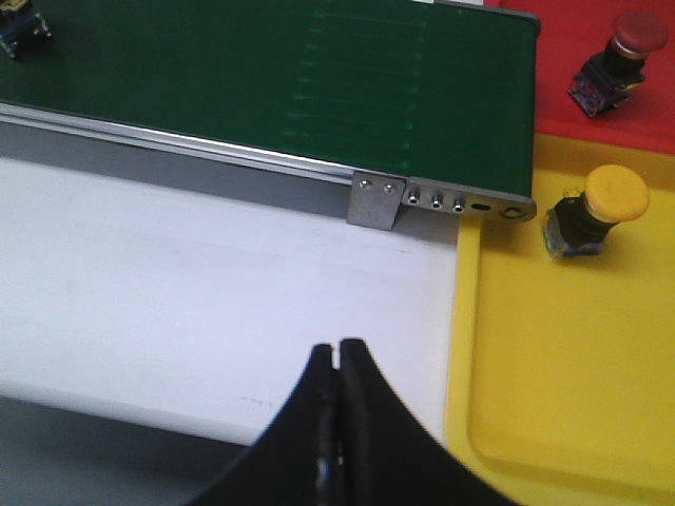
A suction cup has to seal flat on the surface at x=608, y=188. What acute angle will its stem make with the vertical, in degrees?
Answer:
1
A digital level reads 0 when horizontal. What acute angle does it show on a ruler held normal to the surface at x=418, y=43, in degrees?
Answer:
88
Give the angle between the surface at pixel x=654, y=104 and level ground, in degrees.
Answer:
2
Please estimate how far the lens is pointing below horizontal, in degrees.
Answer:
66
